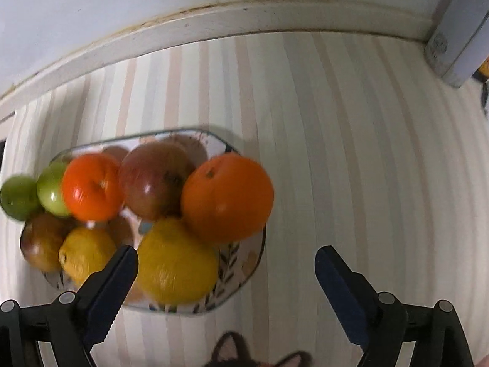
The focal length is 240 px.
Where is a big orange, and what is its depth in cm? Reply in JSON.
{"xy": [227, 198], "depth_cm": 13.8}
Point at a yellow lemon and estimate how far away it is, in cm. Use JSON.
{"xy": [175, 262], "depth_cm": 14.2}
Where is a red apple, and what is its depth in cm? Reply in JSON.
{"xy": [153, 178], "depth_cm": 15.8}
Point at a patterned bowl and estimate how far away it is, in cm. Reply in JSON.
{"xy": [250, 267], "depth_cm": 17.0}
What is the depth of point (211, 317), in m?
0.19
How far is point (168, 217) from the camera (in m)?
0.16
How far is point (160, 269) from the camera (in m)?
0.14
